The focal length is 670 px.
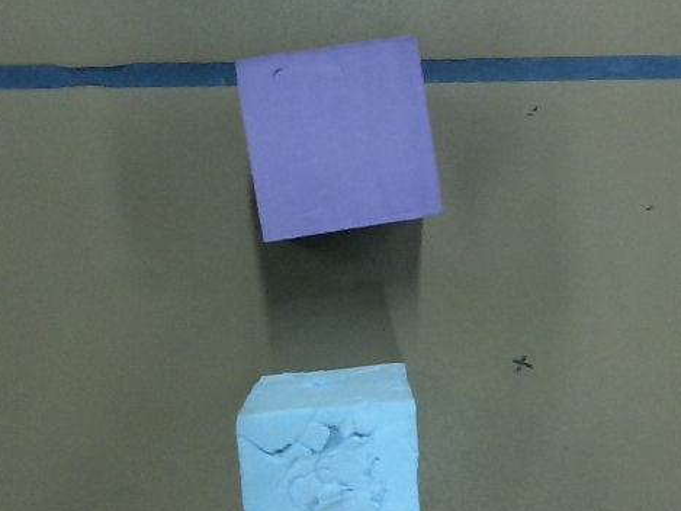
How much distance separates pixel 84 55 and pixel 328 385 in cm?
16.5

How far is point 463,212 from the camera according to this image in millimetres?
278

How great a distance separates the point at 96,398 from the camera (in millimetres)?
283

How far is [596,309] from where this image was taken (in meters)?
0.28

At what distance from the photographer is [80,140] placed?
0.28m

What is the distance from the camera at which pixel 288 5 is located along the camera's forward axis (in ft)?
0.90

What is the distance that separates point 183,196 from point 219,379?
3.01 inches

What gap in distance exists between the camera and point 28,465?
11.21 inches

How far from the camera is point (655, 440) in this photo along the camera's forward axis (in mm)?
281

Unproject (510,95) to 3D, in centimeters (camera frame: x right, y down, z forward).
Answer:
(7.1, -6.7, 27.5)

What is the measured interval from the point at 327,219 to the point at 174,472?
135mm

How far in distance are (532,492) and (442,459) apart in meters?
0.04

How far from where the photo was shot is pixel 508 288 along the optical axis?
0.28 meters

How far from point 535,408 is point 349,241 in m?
0.10

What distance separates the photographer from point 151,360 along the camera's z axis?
0.28 m

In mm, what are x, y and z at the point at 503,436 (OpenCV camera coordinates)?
(68, 76, 282)

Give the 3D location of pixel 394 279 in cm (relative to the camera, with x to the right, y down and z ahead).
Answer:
(2.2, 1.0, 28.0)

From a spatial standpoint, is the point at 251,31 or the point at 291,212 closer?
the point at 291,212

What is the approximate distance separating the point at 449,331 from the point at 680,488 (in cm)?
12.0

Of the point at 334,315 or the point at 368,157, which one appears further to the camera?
the point at 334,315
